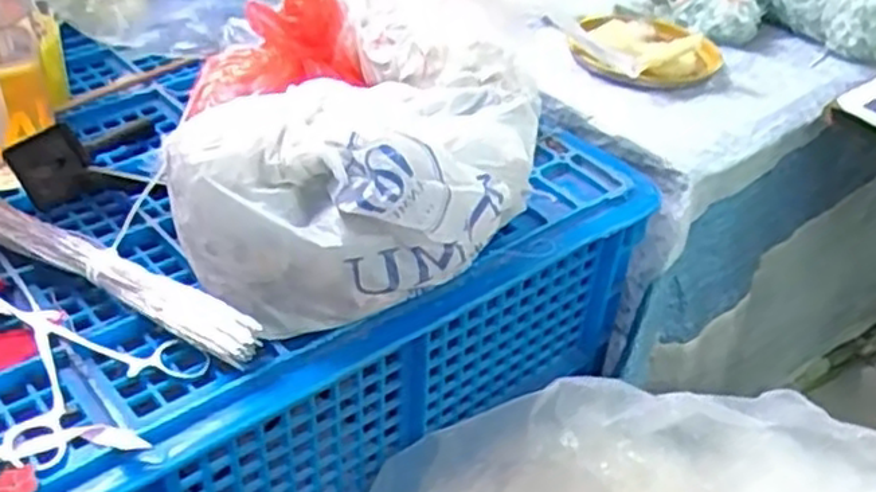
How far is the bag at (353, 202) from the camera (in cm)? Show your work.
Edges: (176, 232), (537, 143)
Real size ≈ 23.3 cm
Apparent size = √((537 - 176)² + (232 - 143)²) = 372 px
Focal length ≈ 850 px
Distance from the camera = focal length · real size / apparent size = 850 · 23.3 / 372 = 53.2 cm
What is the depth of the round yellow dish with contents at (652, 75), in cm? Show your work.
Edges: (569, 47), (723, 61)
Real size ≈ 15.1 cm
Apparent size = √((723 - 569)² + (61 - 47)²) = 155 px
Distance from the camera = focal length · real size / apparent size = 850 · 15.1 / 155 = 82.8 cm
